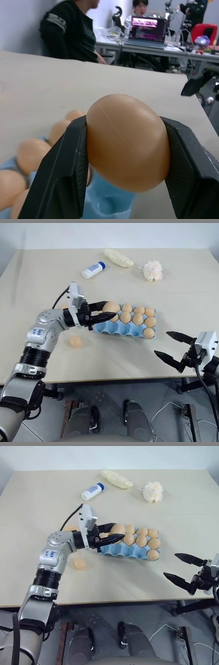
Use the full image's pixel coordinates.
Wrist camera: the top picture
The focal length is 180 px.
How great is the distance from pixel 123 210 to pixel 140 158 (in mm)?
117

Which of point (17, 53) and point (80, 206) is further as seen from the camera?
point (17, 53)

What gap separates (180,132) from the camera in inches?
3.08

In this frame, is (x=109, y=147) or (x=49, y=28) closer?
(x=109, y=147)

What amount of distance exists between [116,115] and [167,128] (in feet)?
0.085

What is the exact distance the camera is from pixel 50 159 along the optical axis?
0.066 m

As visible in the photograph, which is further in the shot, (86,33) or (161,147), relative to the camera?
(86,33)

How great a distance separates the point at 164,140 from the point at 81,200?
43 millimetres

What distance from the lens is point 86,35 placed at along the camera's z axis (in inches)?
40.61

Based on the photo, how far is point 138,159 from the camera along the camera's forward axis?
75mm

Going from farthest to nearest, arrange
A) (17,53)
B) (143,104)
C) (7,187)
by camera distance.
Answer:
(17,53) → (7,187) → (143,104)

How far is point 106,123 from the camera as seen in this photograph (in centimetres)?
8.4

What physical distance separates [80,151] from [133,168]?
0.024m

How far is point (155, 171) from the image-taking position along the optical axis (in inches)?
3.01

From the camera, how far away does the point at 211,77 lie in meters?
0.272

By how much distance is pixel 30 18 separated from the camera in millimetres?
868

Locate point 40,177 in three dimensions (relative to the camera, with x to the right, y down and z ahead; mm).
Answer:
(-24, 23, 62)

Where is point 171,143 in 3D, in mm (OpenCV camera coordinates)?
(28, 15, 81)

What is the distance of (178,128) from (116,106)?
0.030 m

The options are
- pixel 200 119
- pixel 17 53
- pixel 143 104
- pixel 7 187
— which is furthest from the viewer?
pixel 17 53

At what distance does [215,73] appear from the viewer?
26.8cm

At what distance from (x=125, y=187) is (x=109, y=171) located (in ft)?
0.033

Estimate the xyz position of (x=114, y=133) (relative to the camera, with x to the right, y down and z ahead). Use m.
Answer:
(0.002, 0.011, 0.080)
